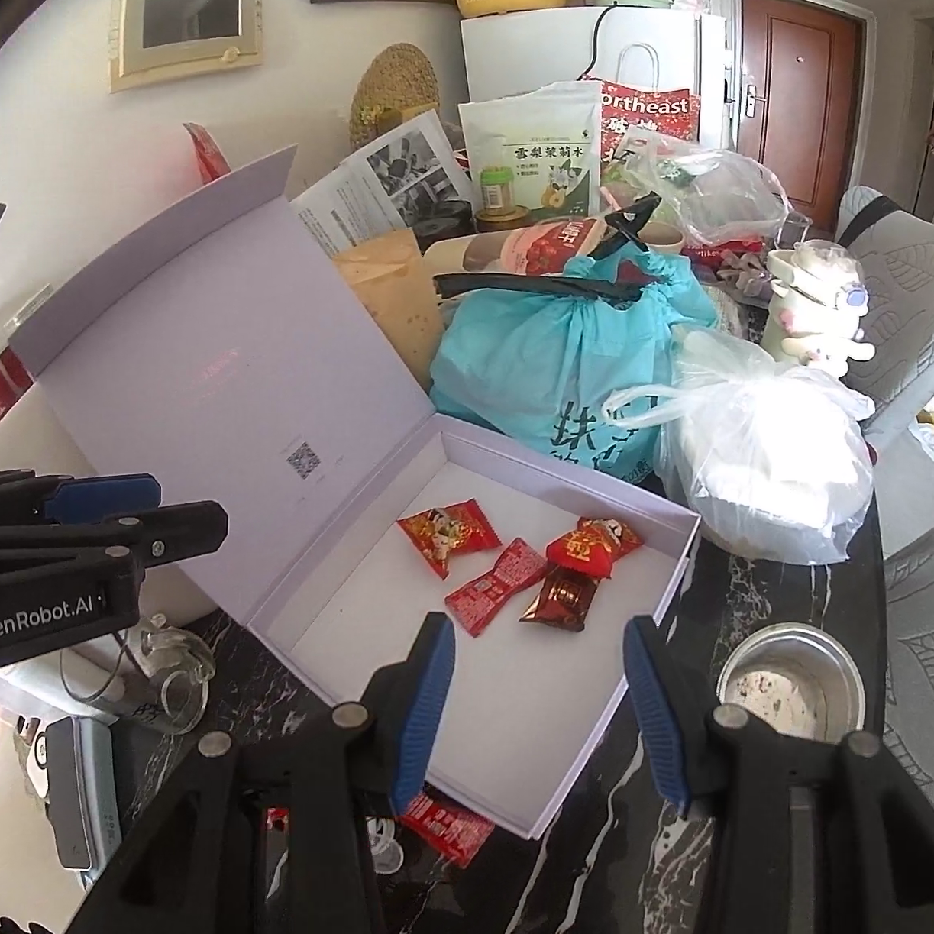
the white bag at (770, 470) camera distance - 29.1 cm
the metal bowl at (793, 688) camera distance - 27.7 cm
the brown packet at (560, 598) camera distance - 32.7 cm
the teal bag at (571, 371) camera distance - 30.6 cm
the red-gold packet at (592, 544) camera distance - 32.5 cm
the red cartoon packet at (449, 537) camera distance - 34.5 cm
